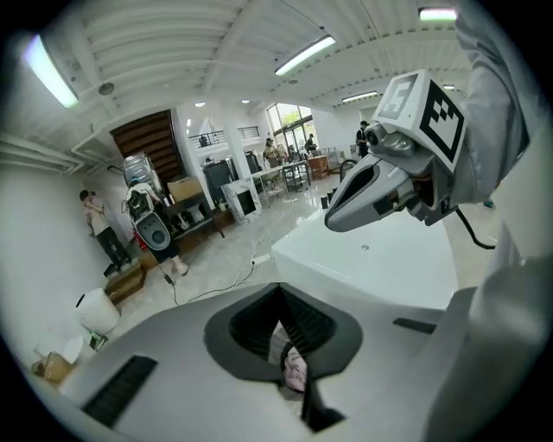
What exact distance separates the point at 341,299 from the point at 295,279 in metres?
0.245

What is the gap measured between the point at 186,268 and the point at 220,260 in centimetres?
54.4

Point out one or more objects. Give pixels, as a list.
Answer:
- cloth (295, 370)

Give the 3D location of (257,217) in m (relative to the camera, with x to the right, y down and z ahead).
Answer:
(-0.408, -0.043, 2.588)

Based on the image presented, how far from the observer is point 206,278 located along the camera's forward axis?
1.348m

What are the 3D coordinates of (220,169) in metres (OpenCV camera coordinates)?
(-1.252, -1.120, 2.652)

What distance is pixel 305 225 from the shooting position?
0.749 m

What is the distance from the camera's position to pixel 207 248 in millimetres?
1987

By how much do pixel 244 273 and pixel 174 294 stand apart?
92.2 centimetres

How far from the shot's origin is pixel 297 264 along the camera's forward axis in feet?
1.706

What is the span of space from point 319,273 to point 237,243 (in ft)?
5.471

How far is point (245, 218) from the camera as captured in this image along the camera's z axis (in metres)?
2.439

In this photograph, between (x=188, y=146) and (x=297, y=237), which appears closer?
(x=297, y=237)

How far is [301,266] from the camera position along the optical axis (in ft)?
1.654

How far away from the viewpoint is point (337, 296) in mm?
414

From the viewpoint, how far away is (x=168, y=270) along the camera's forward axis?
1638 mm

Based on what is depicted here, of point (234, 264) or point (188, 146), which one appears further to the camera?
point (188, 146)

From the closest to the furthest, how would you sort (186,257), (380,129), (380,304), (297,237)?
(380,129)
(380,304)
(297,237)
(186,257)
